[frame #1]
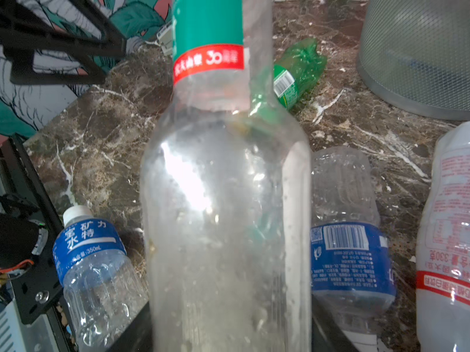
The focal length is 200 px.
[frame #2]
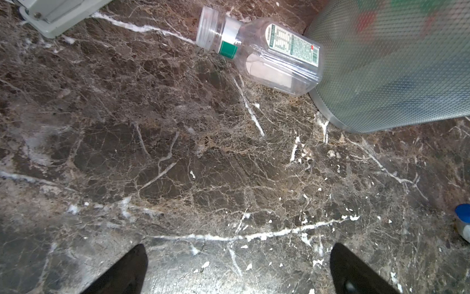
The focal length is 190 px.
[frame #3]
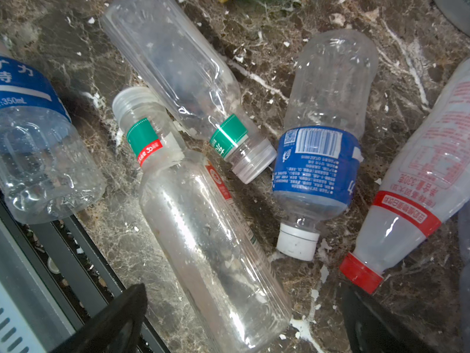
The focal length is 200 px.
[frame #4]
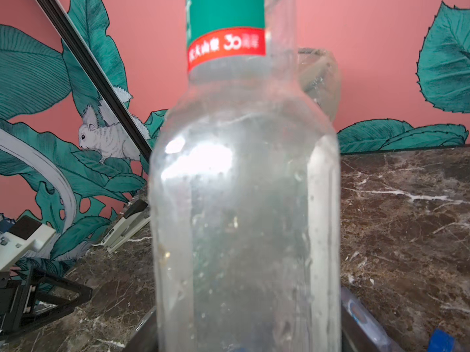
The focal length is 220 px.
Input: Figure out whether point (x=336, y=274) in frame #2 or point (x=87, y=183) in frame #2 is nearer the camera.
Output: point (x=336, y=274) in frame #2
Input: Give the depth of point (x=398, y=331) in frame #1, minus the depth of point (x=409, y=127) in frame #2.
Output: -21.7 cm
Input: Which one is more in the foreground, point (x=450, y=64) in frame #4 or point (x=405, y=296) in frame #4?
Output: point (x=405, y=296) in frame #4
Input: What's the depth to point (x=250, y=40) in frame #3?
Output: 21.2 cm
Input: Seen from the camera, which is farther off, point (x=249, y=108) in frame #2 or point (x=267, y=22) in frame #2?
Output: point (x=249, y=108) in frame #2
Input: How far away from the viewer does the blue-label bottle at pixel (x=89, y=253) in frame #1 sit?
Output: 19.7 cm
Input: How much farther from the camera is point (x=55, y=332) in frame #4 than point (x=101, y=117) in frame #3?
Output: 28.3 cm
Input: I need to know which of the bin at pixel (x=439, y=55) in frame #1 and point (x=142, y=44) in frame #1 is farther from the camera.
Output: point (x=142, y=44) in frame #1
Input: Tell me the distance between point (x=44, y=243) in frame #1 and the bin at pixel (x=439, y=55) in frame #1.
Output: 51.5 cm
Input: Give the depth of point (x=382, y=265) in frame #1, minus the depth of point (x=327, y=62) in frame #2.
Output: -11.5 cm
